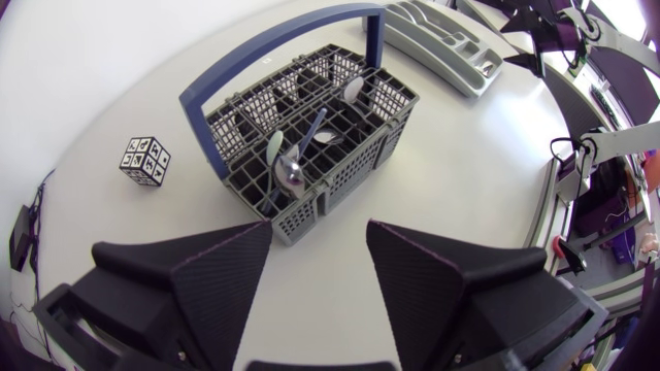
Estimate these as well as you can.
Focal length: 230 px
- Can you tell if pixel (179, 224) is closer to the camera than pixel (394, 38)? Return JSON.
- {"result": true}
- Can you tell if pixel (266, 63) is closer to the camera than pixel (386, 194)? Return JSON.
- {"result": false}
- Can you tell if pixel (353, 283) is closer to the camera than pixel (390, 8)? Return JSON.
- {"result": true}
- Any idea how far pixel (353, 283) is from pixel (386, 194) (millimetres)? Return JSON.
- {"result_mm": 130}
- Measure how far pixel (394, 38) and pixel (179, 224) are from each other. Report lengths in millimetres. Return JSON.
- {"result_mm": 564}
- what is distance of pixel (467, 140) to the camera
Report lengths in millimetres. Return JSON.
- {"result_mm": 360}
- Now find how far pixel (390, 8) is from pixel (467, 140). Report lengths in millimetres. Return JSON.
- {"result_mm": 440}
